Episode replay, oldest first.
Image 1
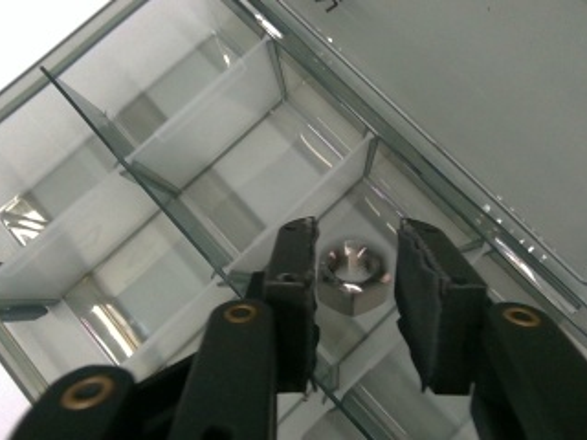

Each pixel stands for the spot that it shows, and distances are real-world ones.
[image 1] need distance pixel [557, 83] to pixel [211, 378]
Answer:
about 7.1 inches
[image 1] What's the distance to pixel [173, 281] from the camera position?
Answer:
about 6.5 inches
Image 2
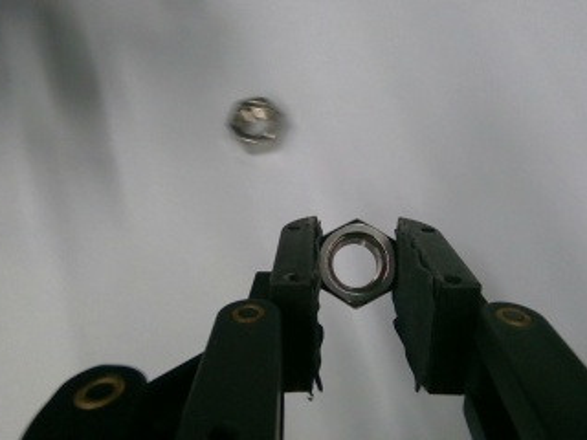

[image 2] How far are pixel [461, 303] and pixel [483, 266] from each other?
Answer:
about 4.0 inches
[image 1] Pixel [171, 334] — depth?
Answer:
about 6.0 inches
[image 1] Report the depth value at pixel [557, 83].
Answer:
about 6.3 inches
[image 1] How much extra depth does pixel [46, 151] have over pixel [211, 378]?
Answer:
about 4.5 inches
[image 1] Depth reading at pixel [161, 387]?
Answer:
about 2.5 inches
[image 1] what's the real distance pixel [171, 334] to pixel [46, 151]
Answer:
about 3.6 inches
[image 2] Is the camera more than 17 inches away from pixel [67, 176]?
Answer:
no
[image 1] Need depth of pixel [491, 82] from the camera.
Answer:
about 6.4 inches
